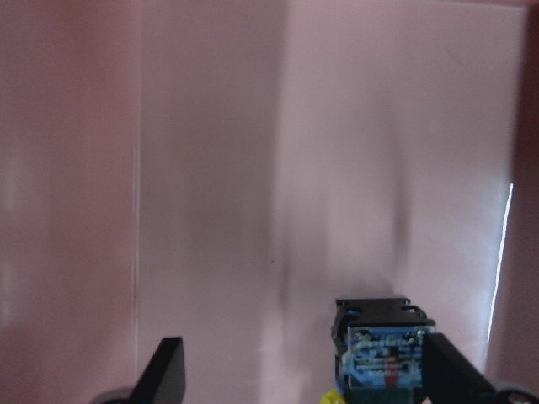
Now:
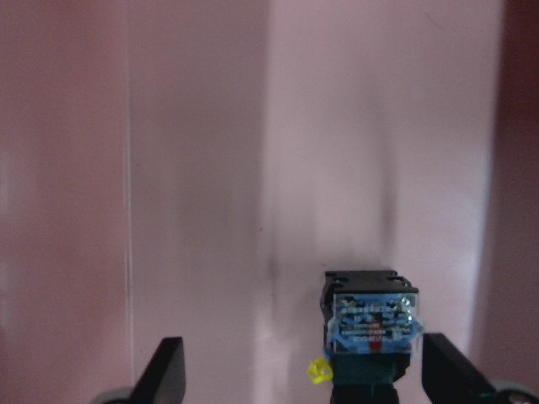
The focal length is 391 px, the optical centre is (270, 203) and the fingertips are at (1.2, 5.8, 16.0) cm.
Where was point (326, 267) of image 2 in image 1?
[337, 293]
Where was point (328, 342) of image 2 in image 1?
[342, 374]
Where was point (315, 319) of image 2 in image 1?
[326, 345]
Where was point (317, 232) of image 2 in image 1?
[329, 256]
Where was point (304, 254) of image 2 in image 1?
[315, 279]
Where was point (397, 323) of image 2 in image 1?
[414, 357]
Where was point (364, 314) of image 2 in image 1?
[379, 348]
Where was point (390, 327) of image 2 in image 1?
[406, 361]
